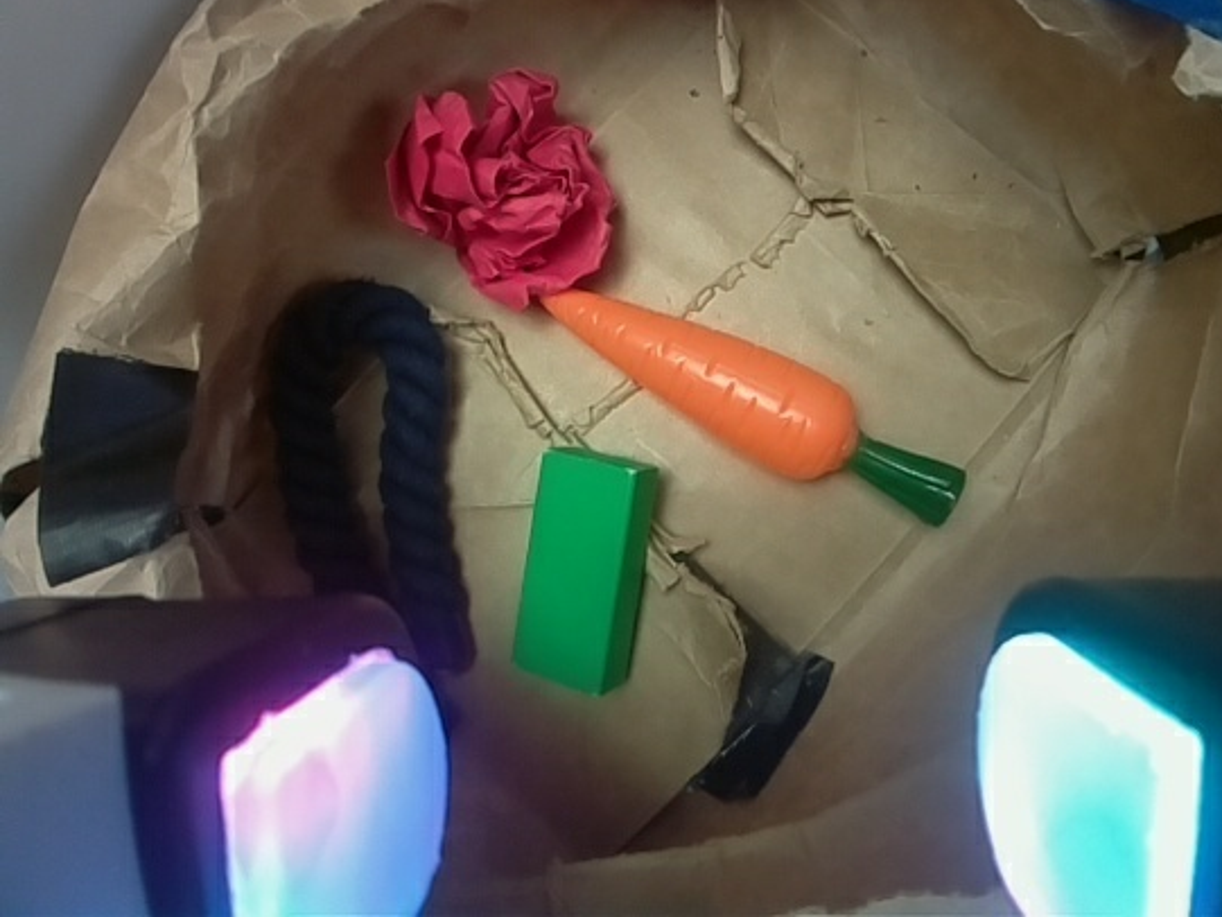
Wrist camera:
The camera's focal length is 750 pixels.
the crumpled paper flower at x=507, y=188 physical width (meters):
0.054
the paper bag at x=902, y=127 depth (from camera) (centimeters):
23.3
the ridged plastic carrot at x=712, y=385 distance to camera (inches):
7.9
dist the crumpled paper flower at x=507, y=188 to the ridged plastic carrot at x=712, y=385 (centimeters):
7.3
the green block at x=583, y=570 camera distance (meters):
0.196
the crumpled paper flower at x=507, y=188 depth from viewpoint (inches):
7.4
